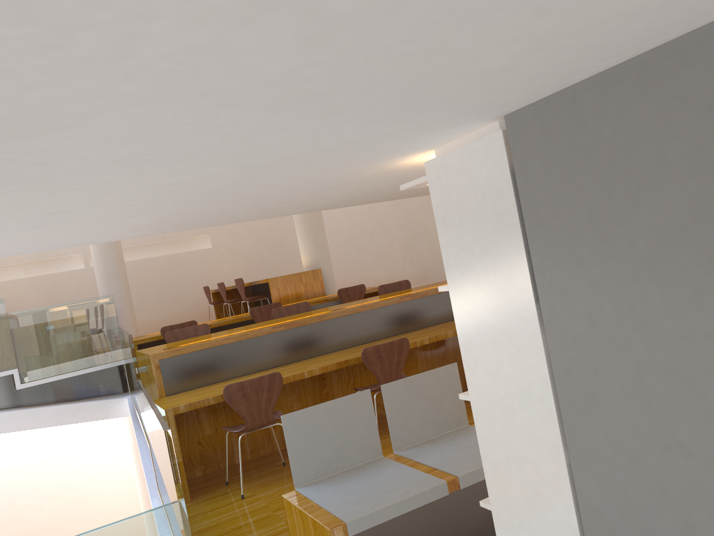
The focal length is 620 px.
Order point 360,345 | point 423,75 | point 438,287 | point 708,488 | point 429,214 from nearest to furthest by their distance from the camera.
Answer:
point 423,75, point 708,488, point 438,287, point 360,345, point 429,214

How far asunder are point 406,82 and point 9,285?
1058 centimetres

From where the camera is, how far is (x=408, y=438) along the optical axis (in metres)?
3.02

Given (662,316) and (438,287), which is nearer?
(662,316)

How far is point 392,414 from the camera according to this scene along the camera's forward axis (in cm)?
299

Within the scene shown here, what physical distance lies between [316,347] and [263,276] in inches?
280

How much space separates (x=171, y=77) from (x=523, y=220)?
3.19ft

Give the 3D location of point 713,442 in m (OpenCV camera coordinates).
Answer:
(0.66, 0.32, 1.15)

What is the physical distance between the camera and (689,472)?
121 cm

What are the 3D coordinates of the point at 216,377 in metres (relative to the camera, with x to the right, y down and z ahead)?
(-1.03, 0.81, 4.54)

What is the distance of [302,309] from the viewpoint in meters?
5.84

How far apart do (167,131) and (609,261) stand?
906 mm

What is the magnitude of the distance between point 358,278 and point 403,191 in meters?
8.61

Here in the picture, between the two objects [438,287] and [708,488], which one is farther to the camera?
[438,287]

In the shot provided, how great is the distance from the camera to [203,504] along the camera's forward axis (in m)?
3.78

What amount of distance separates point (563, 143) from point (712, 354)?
519 millimetres

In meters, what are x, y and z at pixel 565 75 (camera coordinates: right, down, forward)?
(0.40, -0.37, 1.20)

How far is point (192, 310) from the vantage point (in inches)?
442

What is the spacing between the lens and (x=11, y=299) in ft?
32.6

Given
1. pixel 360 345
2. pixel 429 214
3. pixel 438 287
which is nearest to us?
pixel 438 287

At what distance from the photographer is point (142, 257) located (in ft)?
36.4

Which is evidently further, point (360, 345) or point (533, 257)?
point (360, 345)

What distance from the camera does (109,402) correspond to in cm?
705
